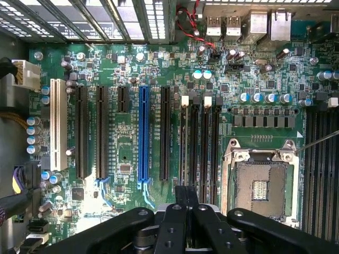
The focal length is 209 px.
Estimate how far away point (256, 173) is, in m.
0.205
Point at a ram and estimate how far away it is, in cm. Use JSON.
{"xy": [184, 148], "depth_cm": 20.6}
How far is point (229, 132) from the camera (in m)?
0.206
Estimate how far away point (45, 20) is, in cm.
16.0
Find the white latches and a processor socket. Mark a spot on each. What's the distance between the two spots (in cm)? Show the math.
White latches: pixel (185, 100), depth ≈ 18.8 cm
Processor socket: pixel (259, 184), depth ≈ 20.6 cm
Gap across the image ≈ 11.1 cm
Depth gap = 20.6 − 18.8 = 1.8 cm
Straight-line distance = √(gap across the image² + depth gap²) = √(11.1² + 1.8²) = 11.2 cm
